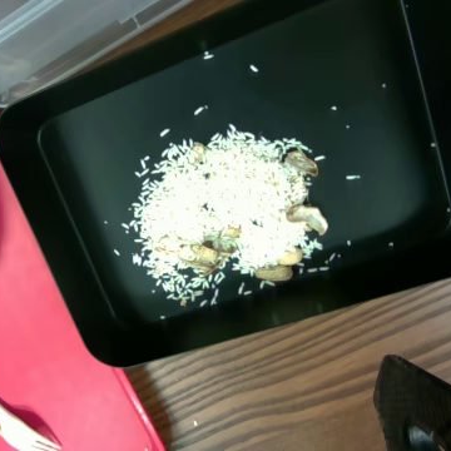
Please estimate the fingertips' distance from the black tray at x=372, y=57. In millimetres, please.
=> I'd put it at 236mm.
